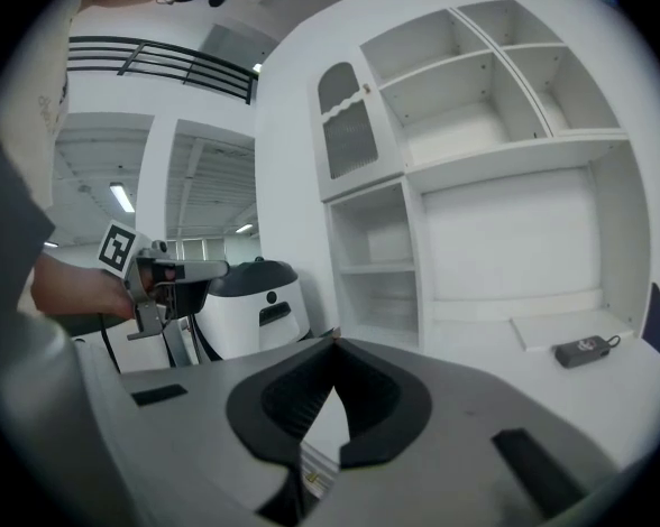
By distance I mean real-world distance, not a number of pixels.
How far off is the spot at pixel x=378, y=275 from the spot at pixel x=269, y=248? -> 98.0 centimeters.
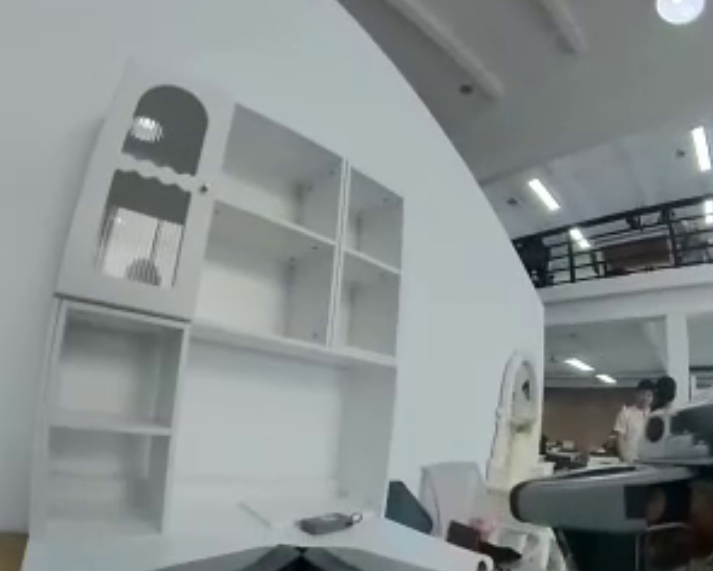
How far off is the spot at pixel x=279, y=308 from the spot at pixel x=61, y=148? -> 84.0 centimeters.
